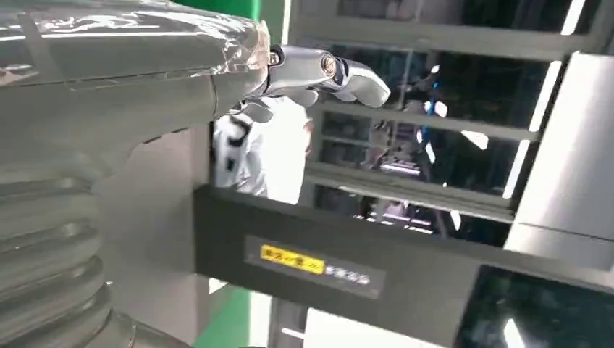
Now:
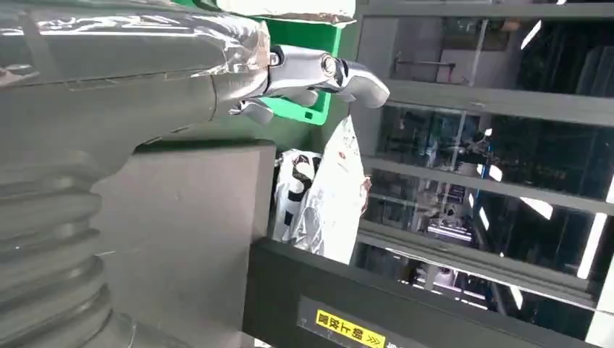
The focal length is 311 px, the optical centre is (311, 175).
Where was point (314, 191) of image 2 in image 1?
[253, 136]
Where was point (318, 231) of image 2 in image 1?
[260, 174]
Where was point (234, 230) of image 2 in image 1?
[173, 181]
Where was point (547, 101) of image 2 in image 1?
[485, 35]
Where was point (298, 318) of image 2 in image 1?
[245, 255]
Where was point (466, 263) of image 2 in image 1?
[413, 194]
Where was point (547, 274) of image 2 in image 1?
[479, 198]
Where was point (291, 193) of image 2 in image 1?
[230, 139]
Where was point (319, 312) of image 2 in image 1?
[263, 247]
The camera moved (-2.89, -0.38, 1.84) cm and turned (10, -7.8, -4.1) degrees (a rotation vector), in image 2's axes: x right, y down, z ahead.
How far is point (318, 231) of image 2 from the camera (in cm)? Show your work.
Match in image 1: (260, 174)
Lens distortion: small
With the camera's turn undone = (260, 174) rotated by (-10, 7.8, 4.1) degrees = (301, 226)
Parallax in x = 301 − 318 = -17 px
Pixels from centre = 301 − 311 = -10 px
Depth = (focal length × move right − pixels from centre × move ahead) / parallax = (311 × (-2.89) − (-10) × 1.84) / (-17) = (-898.79 − (-18.4)) / (-17) = -880.39 / (-17) = 51.8 cm
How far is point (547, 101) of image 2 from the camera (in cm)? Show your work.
Match in image 1: (485, 35)
Lens distortion: small
With the camera's turn undone = (485, 35) rotated by (-10, 7.8, 4.1) degrees = (541, 101)
Parallax in x = 541 − 547 = -6 px, too small to triangulate
Estimated depth ≈ 174.7 cm
